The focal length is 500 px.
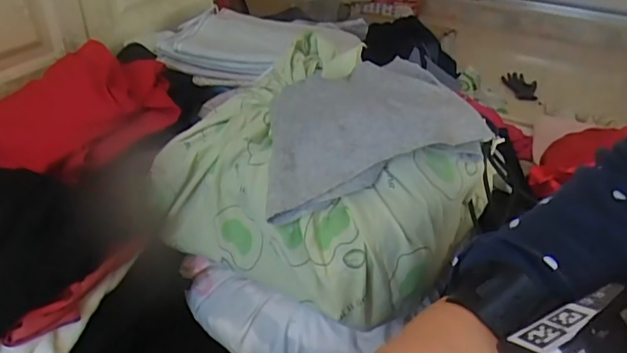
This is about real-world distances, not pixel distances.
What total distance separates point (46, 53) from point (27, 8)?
75 mm

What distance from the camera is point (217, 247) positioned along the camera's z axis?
544mm

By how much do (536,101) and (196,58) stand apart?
1545mm

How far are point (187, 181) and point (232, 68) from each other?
1.305 ft

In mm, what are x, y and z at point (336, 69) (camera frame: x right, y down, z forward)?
(25, -117, 551)

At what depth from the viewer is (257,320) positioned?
529mm

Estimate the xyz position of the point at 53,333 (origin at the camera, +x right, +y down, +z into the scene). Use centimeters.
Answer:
(-24.4, 14.7, 47.2)

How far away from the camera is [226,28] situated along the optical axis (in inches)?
38.16

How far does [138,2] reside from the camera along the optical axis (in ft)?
3.364

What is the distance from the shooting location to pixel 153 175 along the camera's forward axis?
1.827 feet

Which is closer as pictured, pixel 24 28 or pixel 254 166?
pixel 254 166

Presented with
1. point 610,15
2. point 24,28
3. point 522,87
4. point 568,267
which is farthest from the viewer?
point 610,15

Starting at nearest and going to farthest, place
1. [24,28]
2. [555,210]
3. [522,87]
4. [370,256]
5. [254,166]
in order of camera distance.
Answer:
[555,210]
[370,256]
[254,166]
[24,28]
[522,87]

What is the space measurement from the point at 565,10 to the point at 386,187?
87.31 inches

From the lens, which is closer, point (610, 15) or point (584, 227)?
point (584, 227)

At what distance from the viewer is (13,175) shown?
0.552 m

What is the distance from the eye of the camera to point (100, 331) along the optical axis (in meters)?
0.516

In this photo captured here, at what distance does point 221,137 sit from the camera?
542mm

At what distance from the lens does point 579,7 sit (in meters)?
2.265

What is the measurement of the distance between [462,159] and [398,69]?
0.390 feet

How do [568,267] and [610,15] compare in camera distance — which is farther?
[610,15]

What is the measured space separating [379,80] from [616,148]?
23.4cm

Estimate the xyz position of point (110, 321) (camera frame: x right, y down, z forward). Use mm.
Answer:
(-212, 152, 525)
